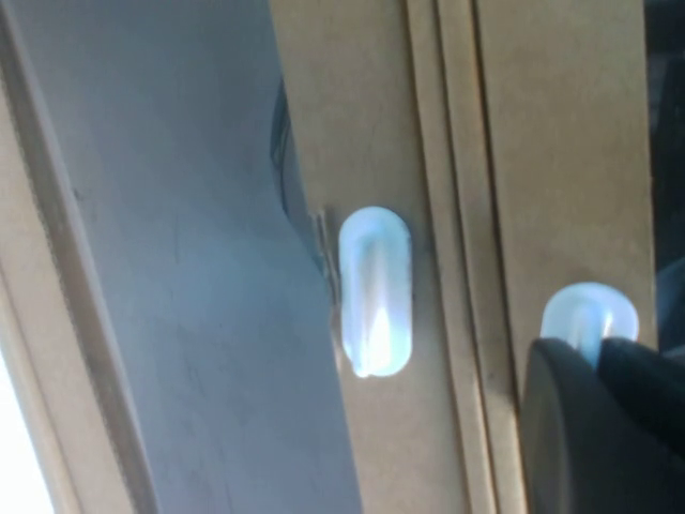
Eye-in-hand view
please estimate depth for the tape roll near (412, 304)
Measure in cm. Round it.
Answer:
not in this picture
